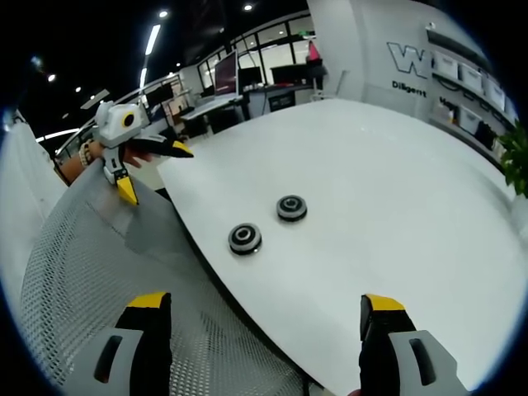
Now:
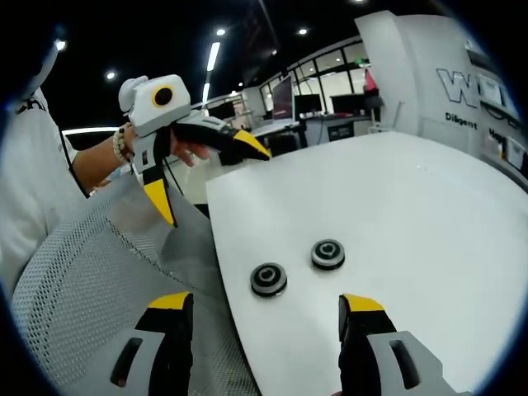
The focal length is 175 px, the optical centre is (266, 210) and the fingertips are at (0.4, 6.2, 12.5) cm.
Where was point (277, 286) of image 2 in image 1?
[254, 242]
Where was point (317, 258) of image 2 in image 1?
[282, 212]
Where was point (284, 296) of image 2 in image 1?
[262, 251]
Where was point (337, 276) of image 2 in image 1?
[302, 226]
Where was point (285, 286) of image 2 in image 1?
[261, 241]
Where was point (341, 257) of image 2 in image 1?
[304, 209]
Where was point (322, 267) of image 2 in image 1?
[289, 219]
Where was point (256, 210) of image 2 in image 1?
[214, 183]
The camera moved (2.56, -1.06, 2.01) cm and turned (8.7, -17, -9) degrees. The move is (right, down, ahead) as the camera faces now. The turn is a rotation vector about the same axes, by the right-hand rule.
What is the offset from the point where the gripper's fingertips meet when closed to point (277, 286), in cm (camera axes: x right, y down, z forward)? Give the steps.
Same point in image 1: (254, 242)
Lens distortion: small
Corrected for the turn = (254, 242) rotated by (-8.7, 17, 9) degrees = (300, 273)
Shift in x = 300 - 277 = 23 px
Pixels from centre = 300 - 266 = 34 px
Depth = (focal length · move right - pixels from centre · move ahead) / shift = (175 · 2.56 - 34 · 2.01) / 23 = (448 - 68.34) / 23 = 379.66 / 23 = 16.5 cm
Right of the camera ≈ 1.1 cm
Down from the camera ≈ 7.7 cm
Offset = (right, down, depth) - fingertips = (1.1, 7.7, 16.5) - (0.4, 6.2, 12.5) = (0.7, 1.5, 4.0) cm
Is that point where the fingertips would close? no
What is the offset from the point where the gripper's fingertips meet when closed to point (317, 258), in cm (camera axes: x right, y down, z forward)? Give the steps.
Same point in image 1: (282, 212)
Lens distortion: too large to triangulate
Depth ≈ 19.2 cm
Right of the camera ≈ 5.9 cm
Down from the camera ≈ 5.6 cm
Offset = (right, down, depth) - fingertips = (5.9, 5.6, 19.2) - (0.4, 6.2, 12.5) = (5.5, -0.6, 6.7) cm
Is that point where the fingertips would close? no
